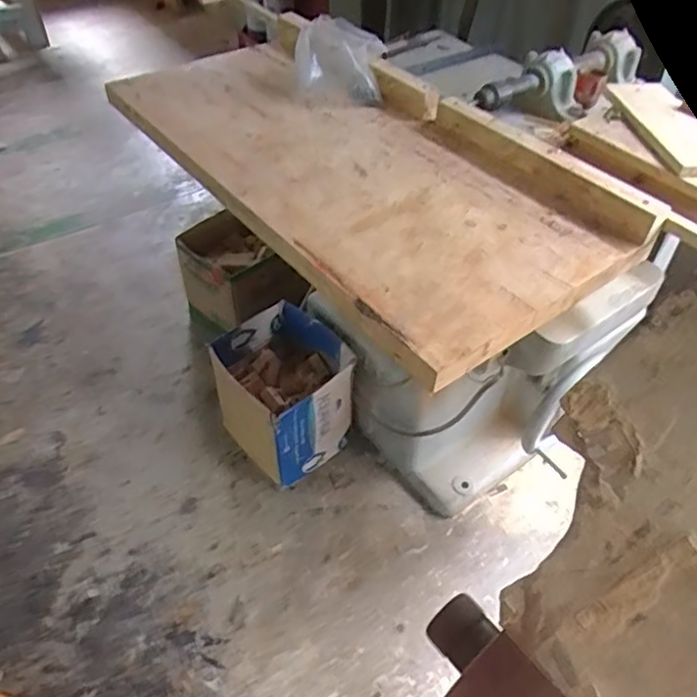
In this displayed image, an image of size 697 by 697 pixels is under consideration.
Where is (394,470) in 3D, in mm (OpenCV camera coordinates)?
(116, 311, 1571)

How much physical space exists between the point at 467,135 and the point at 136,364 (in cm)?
113.2

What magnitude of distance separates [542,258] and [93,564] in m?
1.14

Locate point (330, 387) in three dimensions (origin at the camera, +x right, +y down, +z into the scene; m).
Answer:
(-0.040, 0.086, 1.370)

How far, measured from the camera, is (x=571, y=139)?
1186 mm

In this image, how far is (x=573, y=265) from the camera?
851 mm

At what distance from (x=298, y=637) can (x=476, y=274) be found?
0.87 meters

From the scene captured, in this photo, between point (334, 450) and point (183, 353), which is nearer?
point (334, 450)

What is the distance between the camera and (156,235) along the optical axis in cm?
226.1

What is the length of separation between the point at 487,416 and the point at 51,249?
1509mm

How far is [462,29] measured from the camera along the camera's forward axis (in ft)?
6.86

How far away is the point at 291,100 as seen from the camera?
1206 mm

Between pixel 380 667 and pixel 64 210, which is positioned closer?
pixel 380 667

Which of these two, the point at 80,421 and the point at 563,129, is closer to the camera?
the point at 563,129

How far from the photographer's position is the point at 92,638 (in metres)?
1.26

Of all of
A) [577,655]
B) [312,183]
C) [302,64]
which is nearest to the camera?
[577,655]

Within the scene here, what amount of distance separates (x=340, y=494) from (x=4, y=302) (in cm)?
121.3

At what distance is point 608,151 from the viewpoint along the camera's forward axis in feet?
3.67

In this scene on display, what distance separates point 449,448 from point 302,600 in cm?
49.4

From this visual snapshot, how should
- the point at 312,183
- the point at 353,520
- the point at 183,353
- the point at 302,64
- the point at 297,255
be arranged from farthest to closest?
the point at 183,353 > the point at 353,520 > the point at 302,64 > the point at 312,183 > the point at 297,255

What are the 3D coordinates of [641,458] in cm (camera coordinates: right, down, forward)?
(15.9, 6.0, 33.5)

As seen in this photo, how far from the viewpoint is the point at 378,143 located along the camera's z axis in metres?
1.07

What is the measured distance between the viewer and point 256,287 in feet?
5.57
